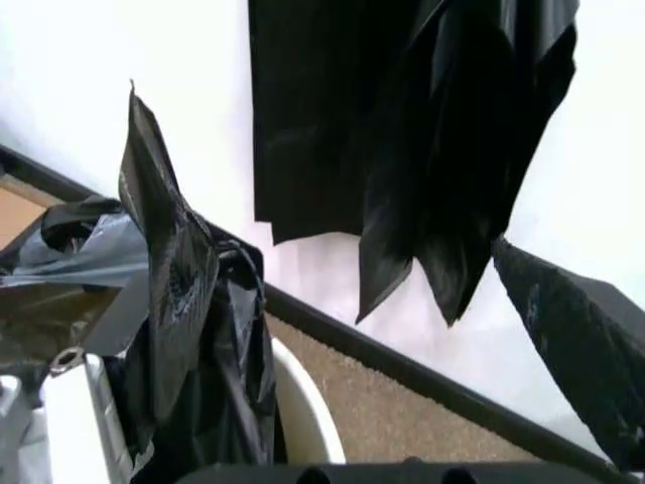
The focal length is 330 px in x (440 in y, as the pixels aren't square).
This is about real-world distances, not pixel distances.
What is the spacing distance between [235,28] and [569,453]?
2.135 ft

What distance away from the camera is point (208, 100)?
0.434m

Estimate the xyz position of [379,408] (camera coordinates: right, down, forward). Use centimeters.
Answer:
(10.0, 20.0, 52.9)

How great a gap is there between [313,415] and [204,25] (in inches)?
13.65

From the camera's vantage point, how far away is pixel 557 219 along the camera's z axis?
0.334 m

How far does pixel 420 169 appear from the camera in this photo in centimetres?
31.0

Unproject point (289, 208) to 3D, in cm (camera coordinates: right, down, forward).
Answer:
(-3.4, -3.3, 39.0)

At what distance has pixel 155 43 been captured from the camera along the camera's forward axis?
420mm

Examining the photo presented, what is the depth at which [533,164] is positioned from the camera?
319 mm

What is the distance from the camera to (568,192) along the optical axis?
0.317 metres

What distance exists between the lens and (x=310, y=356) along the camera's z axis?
57.6cm

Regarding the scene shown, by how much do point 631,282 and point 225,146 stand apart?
49.4 cm

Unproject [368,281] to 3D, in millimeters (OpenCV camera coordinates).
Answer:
(50, 28, 327)

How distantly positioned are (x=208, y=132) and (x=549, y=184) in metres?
0.417

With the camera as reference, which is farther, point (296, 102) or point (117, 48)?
point (117, 48)

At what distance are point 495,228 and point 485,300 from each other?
0.541 feet

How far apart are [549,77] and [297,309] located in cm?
44.6

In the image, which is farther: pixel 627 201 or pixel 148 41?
pixel 148 41

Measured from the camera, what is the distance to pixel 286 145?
13.54 inches

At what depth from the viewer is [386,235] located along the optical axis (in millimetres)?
315

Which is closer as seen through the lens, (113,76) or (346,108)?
(346,108)
